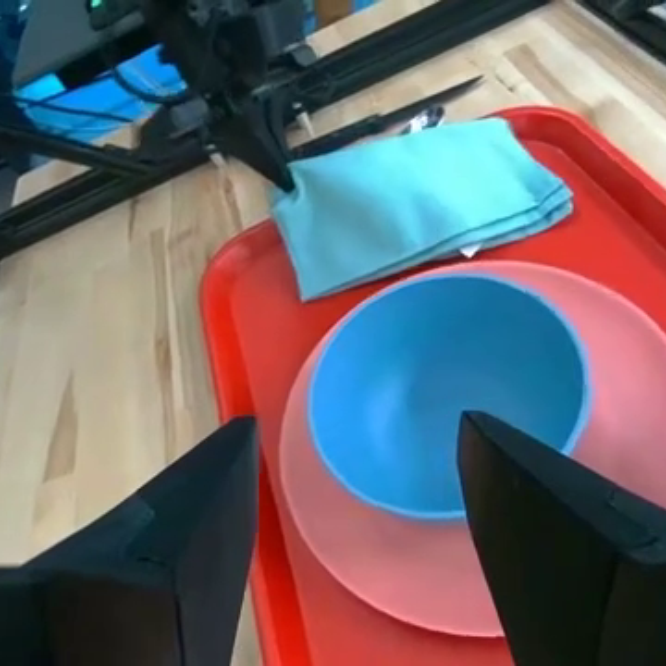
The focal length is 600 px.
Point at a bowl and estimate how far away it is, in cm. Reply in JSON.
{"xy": [456, 343], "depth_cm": 38.0}
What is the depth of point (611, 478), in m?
0.326
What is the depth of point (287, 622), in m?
0.339
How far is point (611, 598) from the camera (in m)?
0.062
